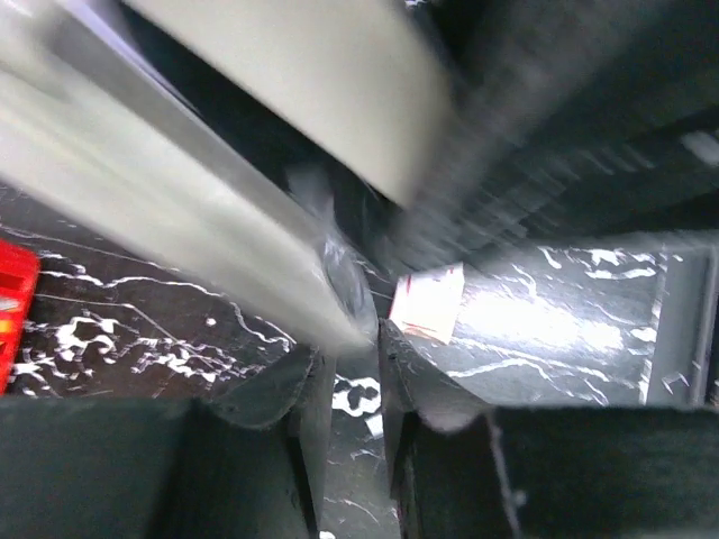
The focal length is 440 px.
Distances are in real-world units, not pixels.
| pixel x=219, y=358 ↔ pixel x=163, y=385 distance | 0.043 m. |
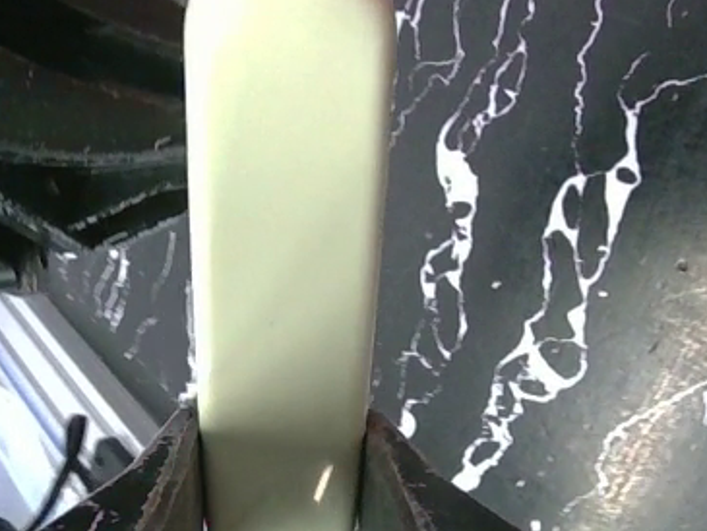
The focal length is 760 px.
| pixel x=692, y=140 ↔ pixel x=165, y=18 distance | 0.156 m. |
